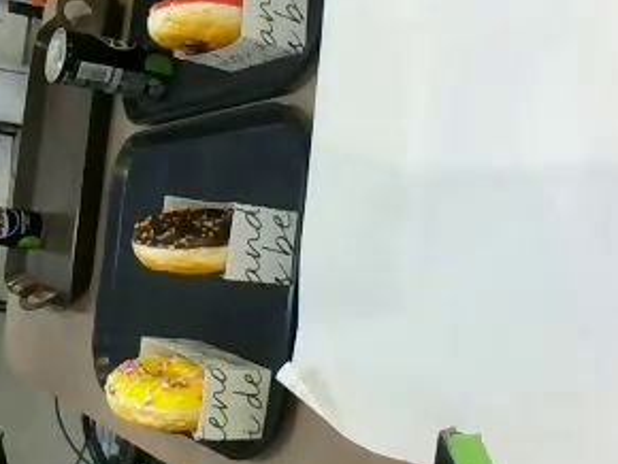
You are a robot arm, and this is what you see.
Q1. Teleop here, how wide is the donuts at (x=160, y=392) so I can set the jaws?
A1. roughly 5.4 cm

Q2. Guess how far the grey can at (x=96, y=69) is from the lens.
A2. roughly 68.3 cm

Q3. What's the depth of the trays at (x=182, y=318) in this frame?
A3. roughly 66.5 cm

